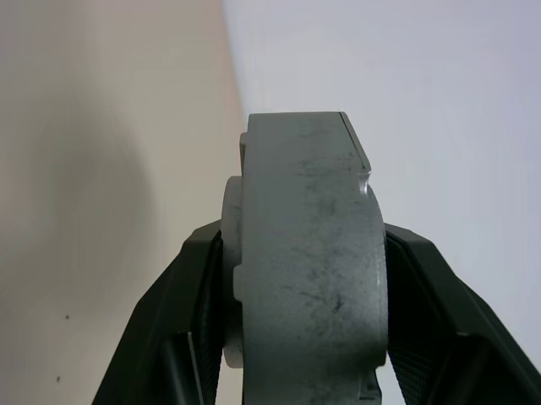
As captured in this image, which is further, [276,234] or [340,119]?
[340,119]

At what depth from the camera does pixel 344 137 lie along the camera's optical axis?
0.088 meters

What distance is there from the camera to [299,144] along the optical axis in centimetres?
8.6

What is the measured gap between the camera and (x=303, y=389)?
0.064m

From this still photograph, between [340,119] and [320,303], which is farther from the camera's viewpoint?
[340,119]

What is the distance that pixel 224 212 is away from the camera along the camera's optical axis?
85 millimetres

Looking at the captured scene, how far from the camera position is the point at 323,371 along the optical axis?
6.4 centimetres

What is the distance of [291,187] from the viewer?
7.4 centimetres

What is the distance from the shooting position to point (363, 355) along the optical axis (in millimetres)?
63

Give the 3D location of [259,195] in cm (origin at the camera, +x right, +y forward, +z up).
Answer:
(-0.2, 7.3, 0.2)

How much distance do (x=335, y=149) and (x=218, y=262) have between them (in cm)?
4.0

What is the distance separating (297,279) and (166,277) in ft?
0.092

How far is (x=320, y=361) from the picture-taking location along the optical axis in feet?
0.209

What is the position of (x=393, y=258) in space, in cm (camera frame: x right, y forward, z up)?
(2.8, 7.6, -1.3)

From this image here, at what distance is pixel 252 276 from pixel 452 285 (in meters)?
0.039

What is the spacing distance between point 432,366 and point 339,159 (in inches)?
1.85

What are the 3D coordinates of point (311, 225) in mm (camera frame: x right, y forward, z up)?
(9, 69, -5)

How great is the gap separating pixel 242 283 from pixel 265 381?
20mm

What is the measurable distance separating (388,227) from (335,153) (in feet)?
0.079

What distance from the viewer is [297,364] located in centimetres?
6.4
